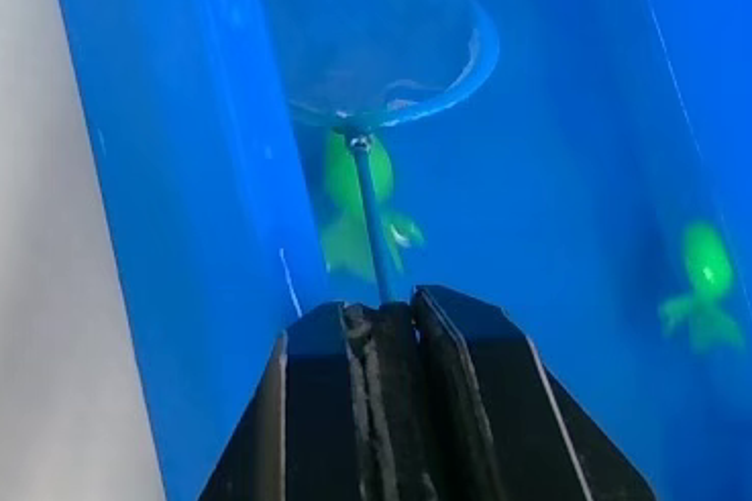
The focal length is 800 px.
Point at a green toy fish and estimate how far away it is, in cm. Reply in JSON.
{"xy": [708, 267], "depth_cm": 23.8}
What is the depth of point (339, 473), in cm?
6.2
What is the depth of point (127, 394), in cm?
16.4
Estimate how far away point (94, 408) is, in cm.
16.0
